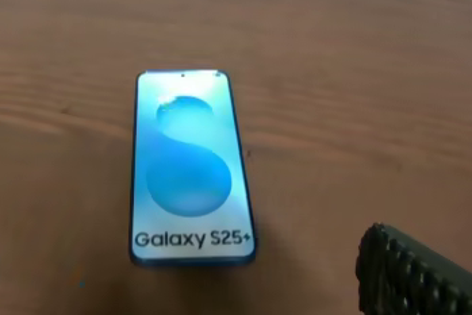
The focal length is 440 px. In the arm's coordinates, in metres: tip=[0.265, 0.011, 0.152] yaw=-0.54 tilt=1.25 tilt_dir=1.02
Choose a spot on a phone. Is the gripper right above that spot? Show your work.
Phone: pixel (191, 168)
Going straight down, the gripper lands: below the picture
Offset right in the picture ≈ 0.019 m
Offset up in the picture ≈ 0.128 m
Picture right, in the arm's axes = (cos(yaw), sin(yaw)) = (cos(-0.54), sin(-0.54)) = (0.858, -0.514)
Picture up, in the arm's axes = (-sin(yaw), cos(yaw)) = (0.514, 0.858)
Move = offset right * picture right + offset up * picture up = 0.019 * (0.858, -0.514) + 0.128 * (0.514, 0.858) = (0.082, 0.100) m
Target = tip + move = (0.265, 0.011) + (0.082, 0.100) = (0.347, 0.111) m
Length of the move = sqrt(0.082^2 + 0.100^2) = 0.129 m
Lined up (within 0.02 m)? 0.129 >= 0.02, so no
